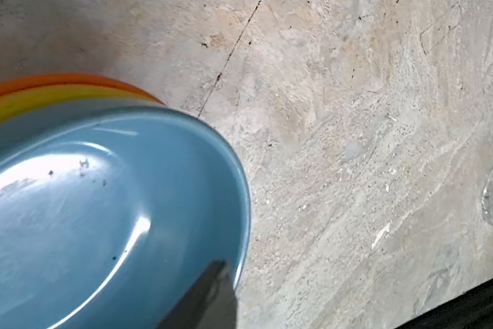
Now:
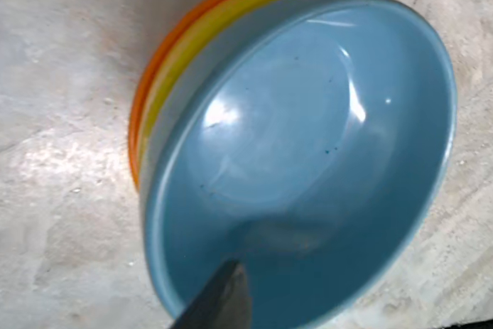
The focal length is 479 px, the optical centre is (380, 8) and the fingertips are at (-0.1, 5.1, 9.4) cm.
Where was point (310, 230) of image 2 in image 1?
out of view
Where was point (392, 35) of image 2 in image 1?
[171, 139]
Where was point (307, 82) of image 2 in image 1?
[74, 193]
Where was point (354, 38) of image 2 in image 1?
[127, 144]
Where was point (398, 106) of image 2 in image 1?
[186, 208]
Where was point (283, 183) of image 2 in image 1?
[54, 311]
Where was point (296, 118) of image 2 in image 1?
[64, 234]
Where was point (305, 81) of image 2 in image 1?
[70, 192]
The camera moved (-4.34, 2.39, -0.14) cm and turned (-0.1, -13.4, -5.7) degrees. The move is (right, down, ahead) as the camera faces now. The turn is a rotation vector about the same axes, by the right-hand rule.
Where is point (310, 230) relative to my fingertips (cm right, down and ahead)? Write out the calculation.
In image 1: out of view, so can't triangulate
Depth by eye ≈ 19.7 cm
Right of the camera ≈ -2.8 cm
Down from the camera ≈ 8.5 cm
Offset = (right, down, depth) - fingertips = (-2.8, 8.5, 19.7) - (-0.1, 5.1, 9.4) = (-2.7, 3.4, 10.3) cm
If I closed now, would that point be between the fingertips? no
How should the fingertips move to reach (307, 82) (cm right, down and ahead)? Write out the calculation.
In image 1: (74, 193)
Lens distortion: small
Without the rotation = (74, 193) rotated by (0.1, 13.4, 5.7) degrees = (199, 149)
Shift in x = 199 - 307 = -108 px
Pixels from centre = 199 - 380 = -181 px
Depth = (focal length * move right - pixels from centre * move ahead) / shift = (479 * (-4.34) - (-181) * (-0.14)) / (-108) = (-2078.86 - 25.34) / (-108) = -2104.2 / (-108) = 19.5 cm
Right of the camera ≈ -3.0 cm
Down from the camera ≈ 2.8 cm
Offset = (right, down, depth) - fingertips = (-3.0, 2.8, 19.5) - (-0.1, 5.1, 9.4) = (-2.9, -2.3, 10.1) cm
If I closed now, would that point be between the fingertips? no
